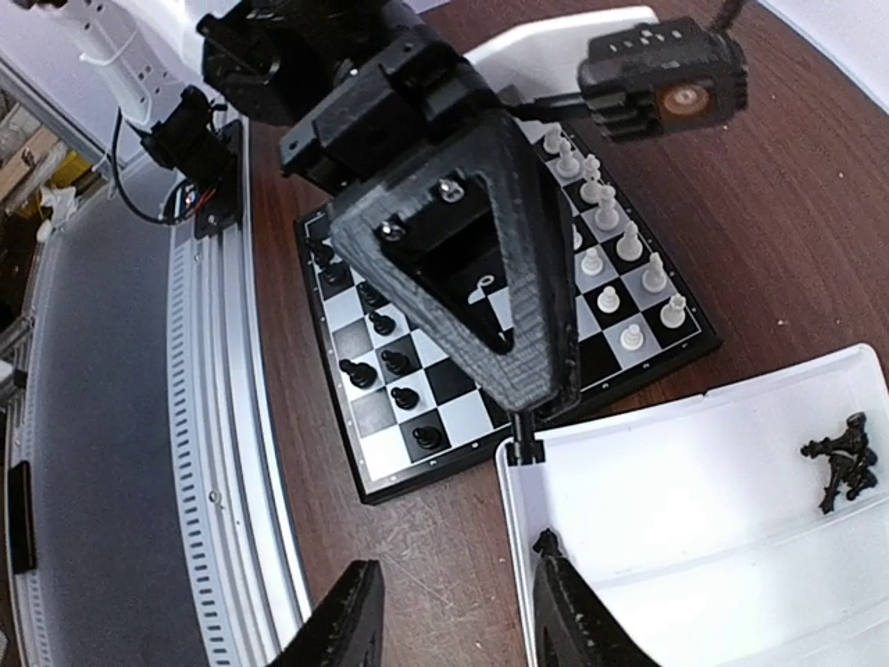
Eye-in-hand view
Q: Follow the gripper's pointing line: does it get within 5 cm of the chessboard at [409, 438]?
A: Nope.
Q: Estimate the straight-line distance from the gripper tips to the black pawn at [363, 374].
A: Approximately 26.7 cm.
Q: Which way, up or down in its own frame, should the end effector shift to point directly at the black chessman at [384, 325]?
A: Down.
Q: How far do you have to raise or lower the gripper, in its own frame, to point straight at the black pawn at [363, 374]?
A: 8.4 cm down.
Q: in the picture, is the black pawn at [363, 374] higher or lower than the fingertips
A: Higher.
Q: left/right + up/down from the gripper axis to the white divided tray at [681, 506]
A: 14.9 cm right, 12.8 cm down.
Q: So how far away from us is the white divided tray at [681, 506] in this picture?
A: Approximately 27.0 cm.
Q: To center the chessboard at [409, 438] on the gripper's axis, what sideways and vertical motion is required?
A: 3.2 cm left, 11.5 cm down.
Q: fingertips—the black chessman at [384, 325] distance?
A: Approximately 28.3 cm.
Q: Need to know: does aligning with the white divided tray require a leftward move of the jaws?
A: Nope.
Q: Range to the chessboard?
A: Approximately 32.8 cm.
